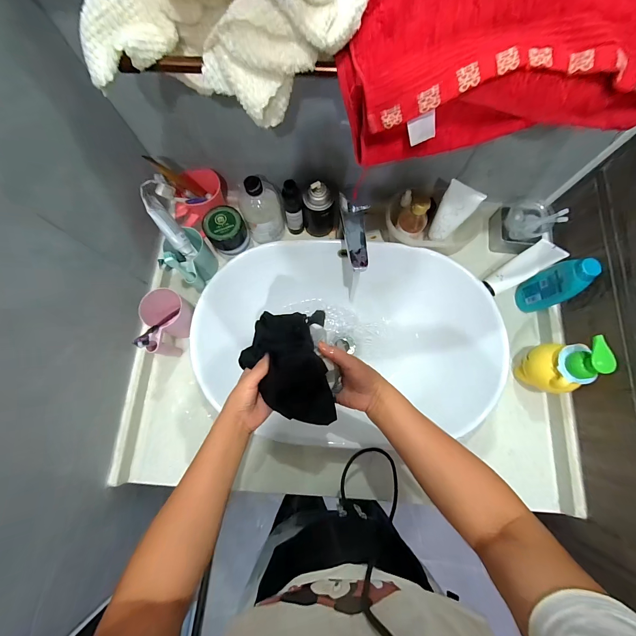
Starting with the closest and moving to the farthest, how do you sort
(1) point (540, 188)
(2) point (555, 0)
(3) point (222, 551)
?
(2) point (555, 0) < (1) point (540, 188) < (3) point (222, 551)

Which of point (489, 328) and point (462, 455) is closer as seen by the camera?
point (462, 455)

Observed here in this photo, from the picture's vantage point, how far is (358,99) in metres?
0.300

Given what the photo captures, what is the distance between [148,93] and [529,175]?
0.688 m

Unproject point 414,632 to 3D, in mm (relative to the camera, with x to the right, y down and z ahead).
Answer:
(70, 229, 214)

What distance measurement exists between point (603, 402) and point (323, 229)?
585 millimetres

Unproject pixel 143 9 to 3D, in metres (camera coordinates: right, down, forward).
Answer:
(-0.166, -0.294, 0.280)

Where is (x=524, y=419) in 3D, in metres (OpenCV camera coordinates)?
(0.396, 0.194, 0.564)

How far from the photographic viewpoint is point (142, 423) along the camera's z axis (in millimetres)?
568

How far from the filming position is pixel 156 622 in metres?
0.281

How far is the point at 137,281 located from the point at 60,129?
0.250 metres

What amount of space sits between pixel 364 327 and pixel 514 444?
36.4 cm

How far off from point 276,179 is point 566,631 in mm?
665

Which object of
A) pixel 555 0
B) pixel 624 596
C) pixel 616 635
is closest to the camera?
pixel 616 635

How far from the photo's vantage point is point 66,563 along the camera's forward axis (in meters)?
0.436

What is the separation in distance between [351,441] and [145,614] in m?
0.331

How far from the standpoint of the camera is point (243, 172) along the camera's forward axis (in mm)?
575

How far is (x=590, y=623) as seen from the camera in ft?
0.666

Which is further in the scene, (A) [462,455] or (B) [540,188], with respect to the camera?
(B) [540,188]

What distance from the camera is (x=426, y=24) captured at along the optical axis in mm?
275

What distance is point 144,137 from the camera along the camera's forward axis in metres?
0.514

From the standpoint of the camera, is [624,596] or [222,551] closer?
[624,596]

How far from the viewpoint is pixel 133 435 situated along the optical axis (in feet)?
1.810
